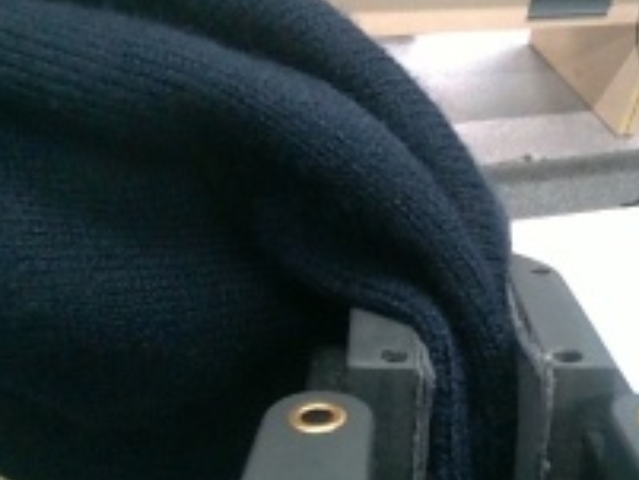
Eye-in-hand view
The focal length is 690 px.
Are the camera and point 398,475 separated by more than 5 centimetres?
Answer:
Yes
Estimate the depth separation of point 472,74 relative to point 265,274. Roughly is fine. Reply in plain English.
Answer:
196 centimetres farther.
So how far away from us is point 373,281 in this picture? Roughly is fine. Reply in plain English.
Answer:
Maybe 9 centimetres.
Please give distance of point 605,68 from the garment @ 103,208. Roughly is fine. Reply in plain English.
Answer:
I'd say 199 centimetres.
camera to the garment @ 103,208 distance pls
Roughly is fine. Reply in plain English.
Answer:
Somewhere near 9 centimetres.
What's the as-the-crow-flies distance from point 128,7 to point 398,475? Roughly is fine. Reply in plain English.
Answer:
Best guess: 7 centimetres.
